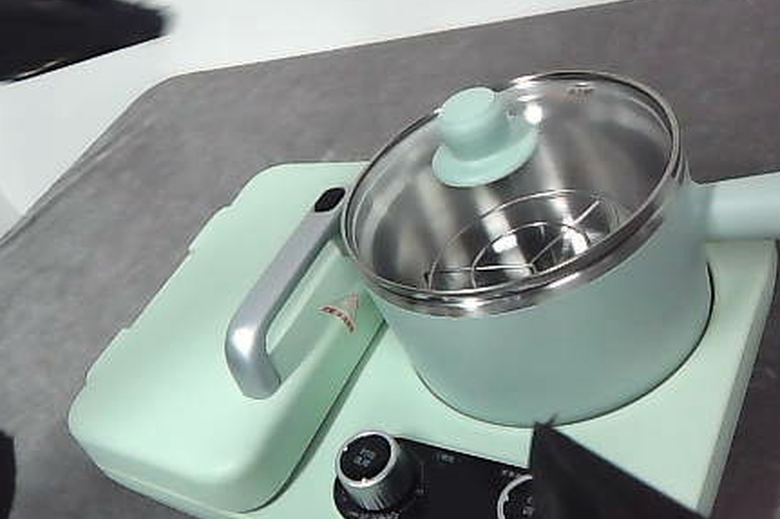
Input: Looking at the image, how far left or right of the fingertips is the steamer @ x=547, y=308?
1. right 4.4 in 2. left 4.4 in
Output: 1
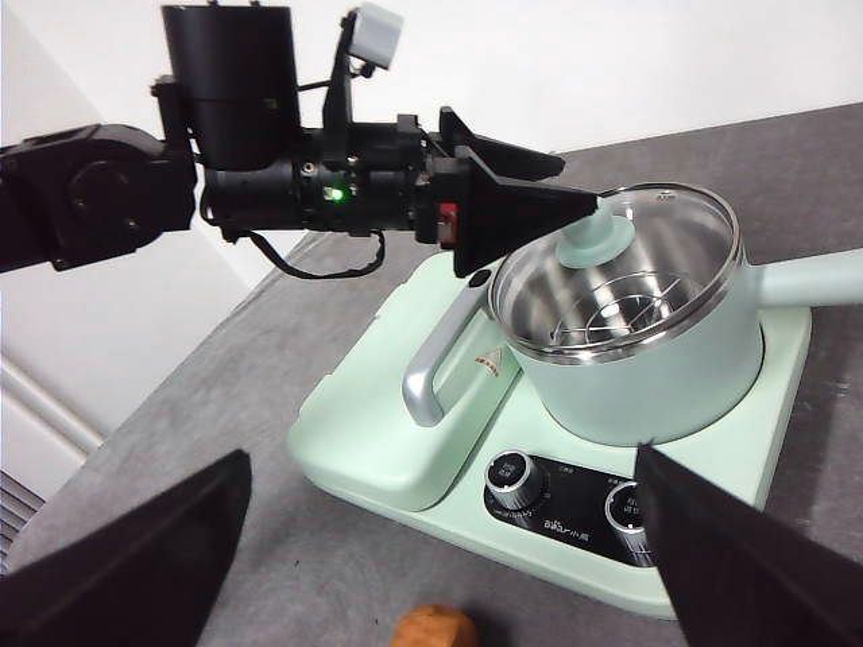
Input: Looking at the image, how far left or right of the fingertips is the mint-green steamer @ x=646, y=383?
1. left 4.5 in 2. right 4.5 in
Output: 2
